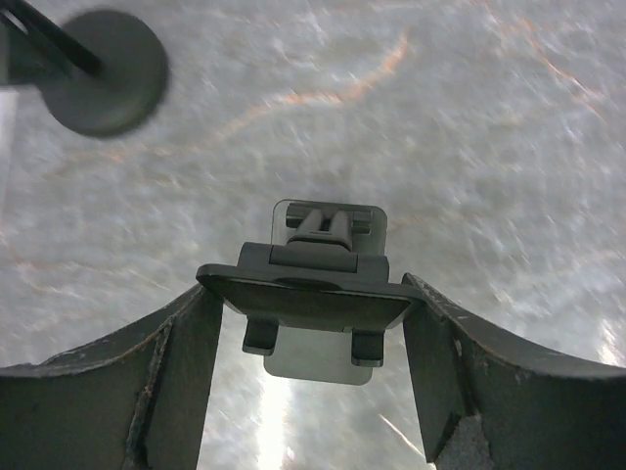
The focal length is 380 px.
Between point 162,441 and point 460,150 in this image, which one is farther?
point 460,150

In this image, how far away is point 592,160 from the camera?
0.993ft

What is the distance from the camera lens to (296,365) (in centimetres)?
24.7

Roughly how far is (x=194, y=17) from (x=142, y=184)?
0.155 m

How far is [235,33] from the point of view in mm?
331

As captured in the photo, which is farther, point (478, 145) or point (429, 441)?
point (478, 145)

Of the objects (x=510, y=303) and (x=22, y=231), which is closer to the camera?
(x=510, y=303)

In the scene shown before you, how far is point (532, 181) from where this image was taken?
0.999 ft

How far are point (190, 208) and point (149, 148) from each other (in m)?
0.065

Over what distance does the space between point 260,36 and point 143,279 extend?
23.0 centimetres

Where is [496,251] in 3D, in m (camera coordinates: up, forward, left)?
(-0.012, 0.303, -0.141)

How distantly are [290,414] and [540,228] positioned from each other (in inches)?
9.75

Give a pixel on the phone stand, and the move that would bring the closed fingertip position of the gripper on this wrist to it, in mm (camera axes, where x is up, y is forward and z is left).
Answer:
(317, 284), offset (4, -33, -1)

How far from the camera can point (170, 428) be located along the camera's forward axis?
9.4 cm

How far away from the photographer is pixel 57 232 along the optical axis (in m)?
0.329

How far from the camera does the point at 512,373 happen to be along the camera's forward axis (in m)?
0.065

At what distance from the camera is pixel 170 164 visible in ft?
1.070

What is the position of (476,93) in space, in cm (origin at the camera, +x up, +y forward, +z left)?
(11.7, 31.3, -13.0)
